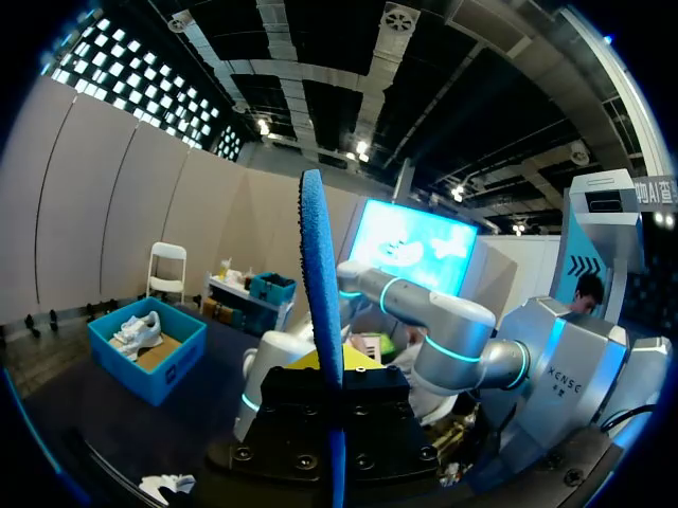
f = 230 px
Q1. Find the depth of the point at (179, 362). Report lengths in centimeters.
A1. 51.0 cm

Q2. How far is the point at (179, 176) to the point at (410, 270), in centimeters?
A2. 254.6 cm

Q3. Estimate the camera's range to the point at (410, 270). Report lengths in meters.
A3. 1.829 m

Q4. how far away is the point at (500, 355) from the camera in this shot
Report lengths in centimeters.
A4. 34.7 cm

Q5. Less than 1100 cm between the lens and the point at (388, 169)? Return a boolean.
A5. true

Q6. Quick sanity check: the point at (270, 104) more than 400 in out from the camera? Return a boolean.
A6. false

